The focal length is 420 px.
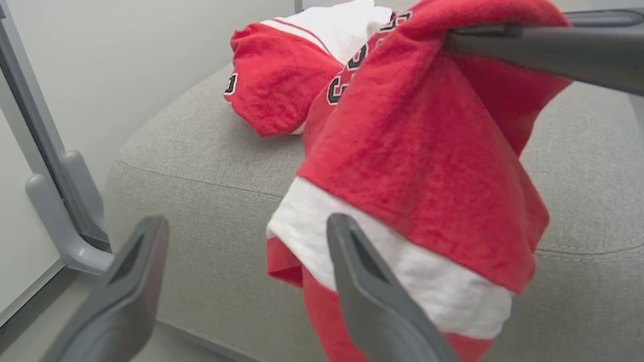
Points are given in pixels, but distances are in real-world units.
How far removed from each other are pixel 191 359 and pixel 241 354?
0.174m

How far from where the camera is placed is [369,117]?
0.175m

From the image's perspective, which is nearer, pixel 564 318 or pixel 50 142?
pixel 564 318

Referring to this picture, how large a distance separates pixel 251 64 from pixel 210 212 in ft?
0.480

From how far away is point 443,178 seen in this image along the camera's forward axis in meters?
0.182

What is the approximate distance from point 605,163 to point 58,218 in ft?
2.412

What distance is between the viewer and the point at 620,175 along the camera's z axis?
0.349 meters

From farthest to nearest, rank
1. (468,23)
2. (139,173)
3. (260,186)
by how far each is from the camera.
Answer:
1. (139,173)
2. (260,186)
3. (468,23)

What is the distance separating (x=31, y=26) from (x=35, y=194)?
0.258 m

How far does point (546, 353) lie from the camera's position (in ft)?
1.018

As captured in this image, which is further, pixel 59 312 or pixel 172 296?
pixel 59 312

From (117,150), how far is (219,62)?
0.404 m

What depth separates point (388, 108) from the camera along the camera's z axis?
0.174 meters

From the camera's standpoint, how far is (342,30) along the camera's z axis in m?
0.408

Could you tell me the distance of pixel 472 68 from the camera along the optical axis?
0.190 m

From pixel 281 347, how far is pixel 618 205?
1.030 feet

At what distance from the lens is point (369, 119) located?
17.5 centimetres

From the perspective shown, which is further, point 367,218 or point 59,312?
point 59,312

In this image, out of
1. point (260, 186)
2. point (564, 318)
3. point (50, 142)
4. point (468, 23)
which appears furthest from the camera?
point (50, 142)

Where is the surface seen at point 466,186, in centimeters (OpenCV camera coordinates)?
(5.9, 0.3, 18.4)

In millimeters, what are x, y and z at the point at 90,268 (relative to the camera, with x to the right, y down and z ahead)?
(-400, 153, 670)

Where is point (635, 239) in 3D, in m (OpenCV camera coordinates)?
(0.211, 0.040, 0.309)

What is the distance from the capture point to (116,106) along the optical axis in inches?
29.73
